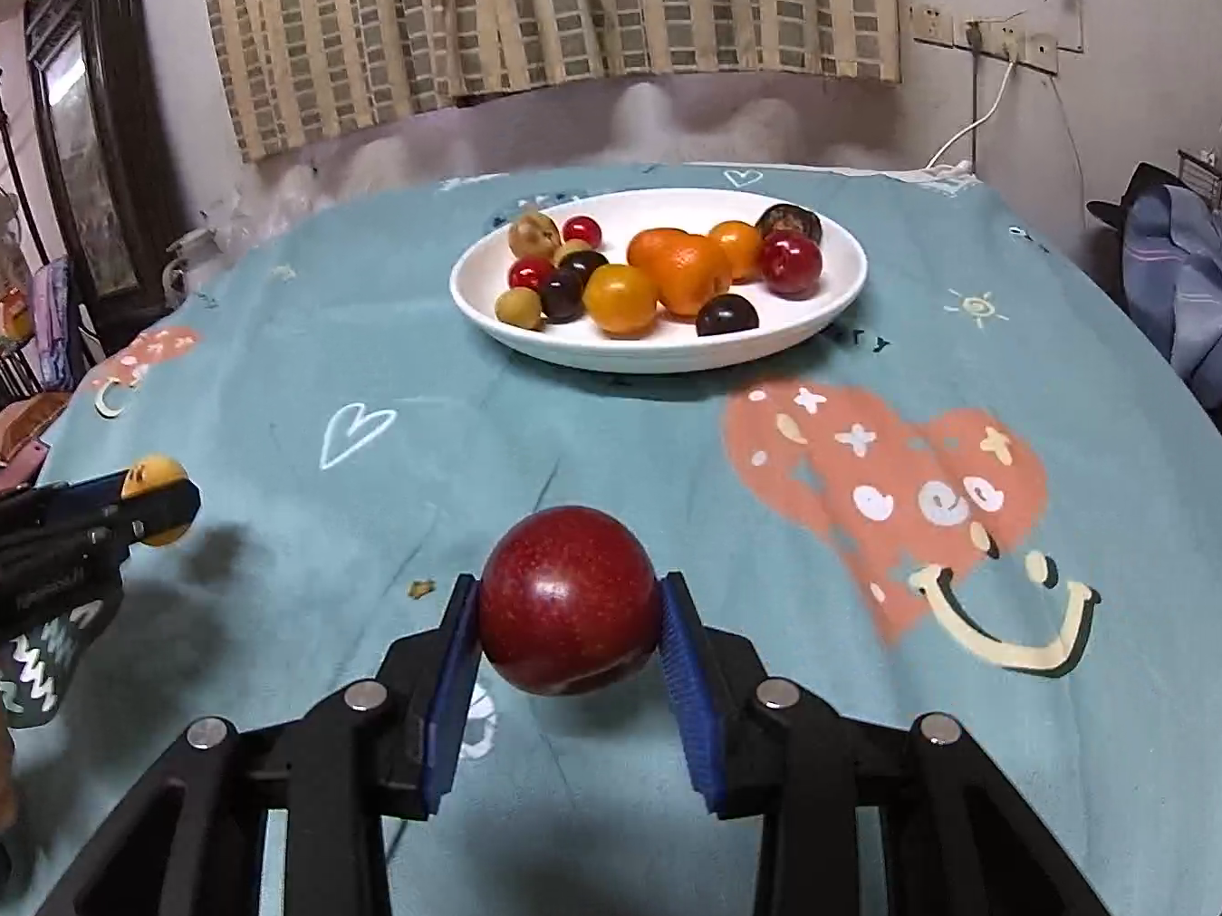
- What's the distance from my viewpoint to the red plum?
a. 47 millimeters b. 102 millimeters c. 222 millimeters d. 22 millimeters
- b
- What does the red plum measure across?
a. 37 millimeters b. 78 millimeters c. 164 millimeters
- a
